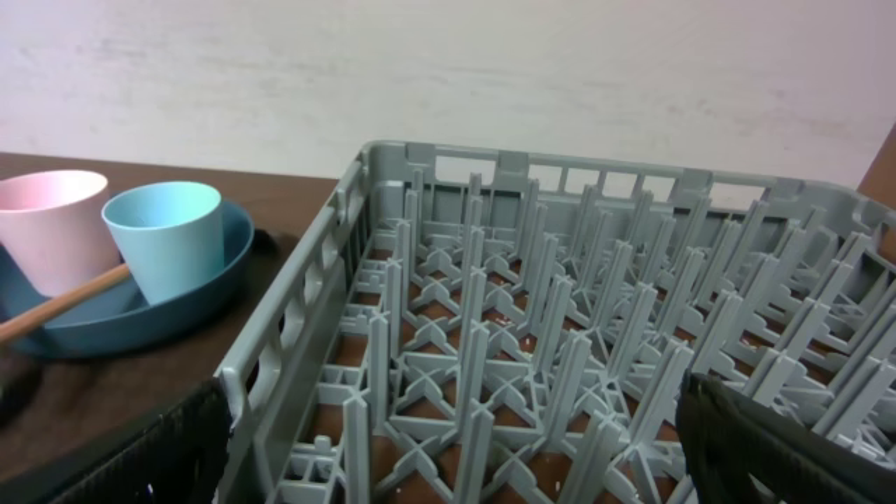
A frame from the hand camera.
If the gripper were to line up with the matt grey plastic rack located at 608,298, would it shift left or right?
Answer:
Relative to my fingers, the matt grey plastic rack located at 608,298 is on my right.
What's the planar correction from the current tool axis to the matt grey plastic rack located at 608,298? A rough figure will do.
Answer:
The alignment correction needed for the matt grey plastic rack located at 608,298 in gripper coordinates is 13 cm to the right and 11 cm down.
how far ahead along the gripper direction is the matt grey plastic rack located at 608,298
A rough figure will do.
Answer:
Along the tool axis, the matt grey plastic rack located at 608,298 sits beyond the tool tip by 23 cm.
